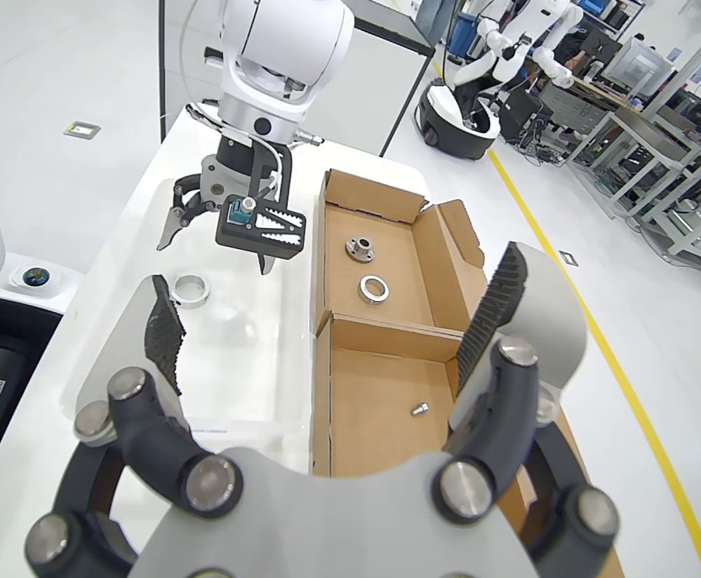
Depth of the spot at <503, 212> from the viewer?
8.1ft
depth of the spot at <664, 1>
12.7ft
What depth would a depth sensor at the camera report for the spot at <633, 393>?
5.8ft
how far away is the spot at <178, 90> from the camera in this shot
3.1ft
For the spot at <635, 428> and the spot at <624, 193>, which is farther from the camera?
the spot at <624, 193>
